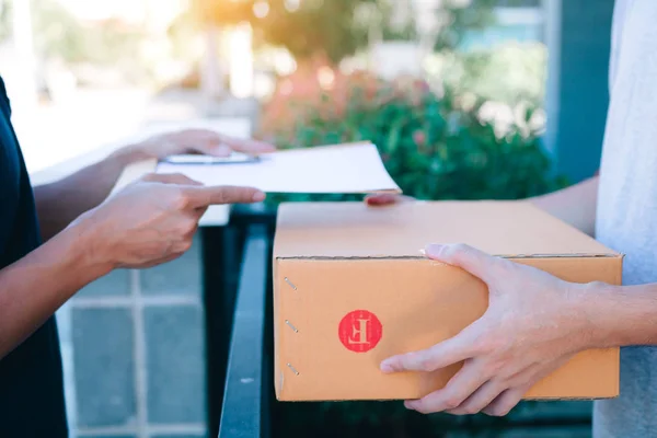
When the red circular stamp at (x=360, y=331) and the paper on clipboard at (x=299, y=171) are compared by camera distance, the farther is the paper on clipboard.
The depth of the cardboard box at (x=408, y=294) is 102.2 cm.
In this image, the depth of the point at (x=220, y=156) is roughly 130.7 cm.
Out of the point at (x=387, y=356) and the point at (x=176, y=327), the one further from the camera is the point at (x=176, y=327).
